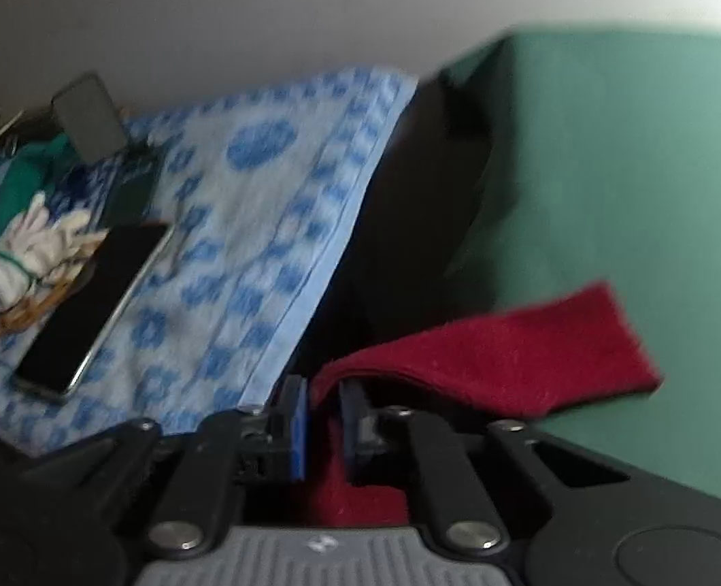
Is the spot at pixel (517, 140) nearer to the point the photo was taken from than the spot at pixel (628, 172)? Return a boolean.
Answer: False
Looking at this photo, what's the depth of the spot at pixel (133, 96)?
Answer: 25.2 inches
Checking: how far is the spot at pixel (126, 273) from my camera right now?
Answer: 14.3 inches
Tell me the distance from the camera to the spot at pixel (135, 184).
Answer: 18.2 inches
